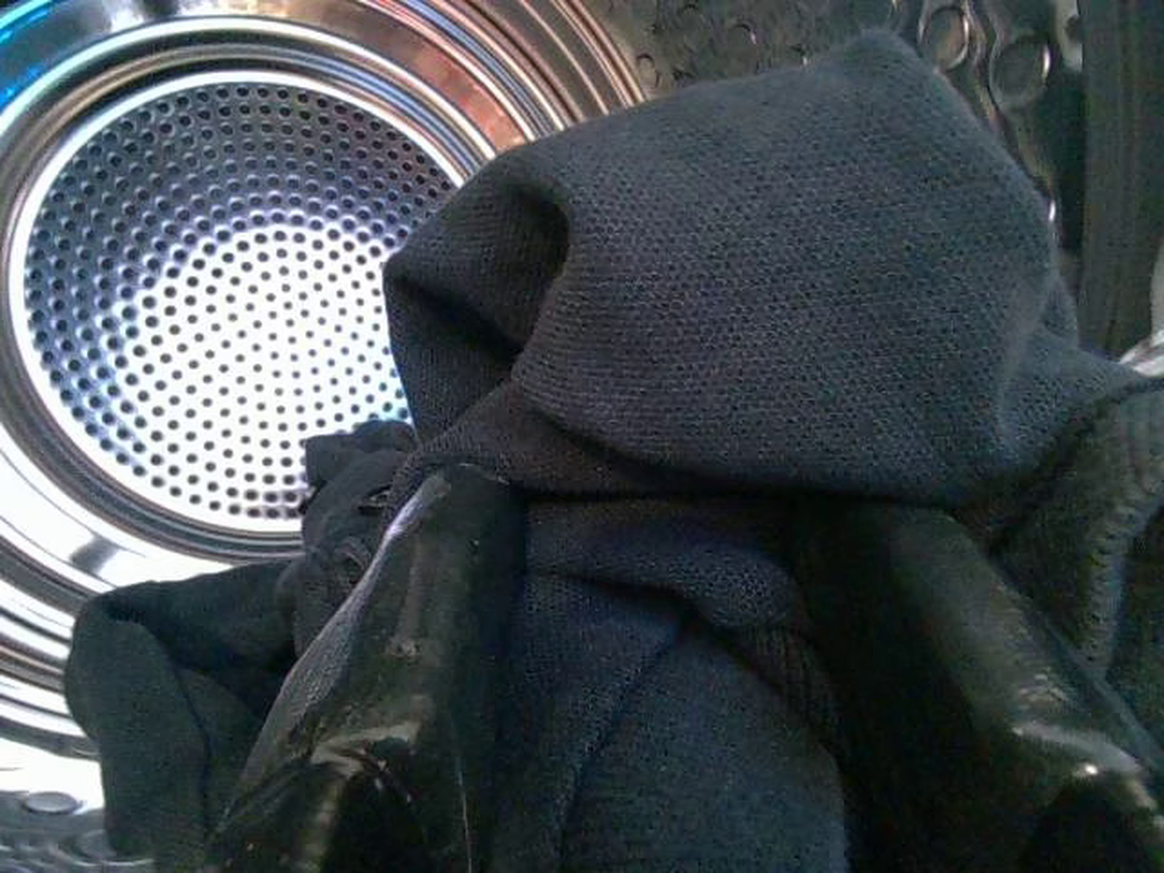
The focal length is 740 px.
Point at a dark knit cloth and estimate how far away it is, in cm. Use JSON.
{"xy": [721, 299], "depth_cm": 6.9}
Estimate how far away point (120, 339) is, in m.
0.46
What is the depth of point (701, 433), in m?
0.07
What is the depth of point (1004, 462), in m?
0.07
